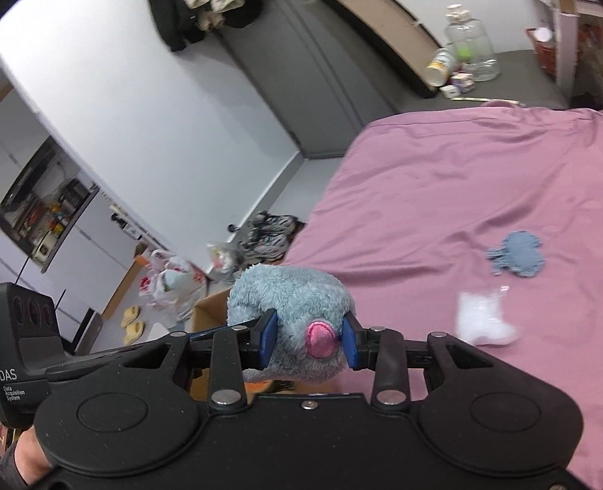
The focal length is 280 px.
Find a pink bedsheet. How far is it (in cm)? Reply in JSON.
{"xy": [426, 191], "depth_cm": 39.6}
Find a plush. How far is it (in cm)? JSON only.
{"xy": [311, 302], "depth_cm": 13.6}
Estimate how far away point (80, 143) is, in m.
0.818
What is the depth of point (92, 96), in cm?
79.4
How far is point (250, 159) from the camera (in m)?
1.449
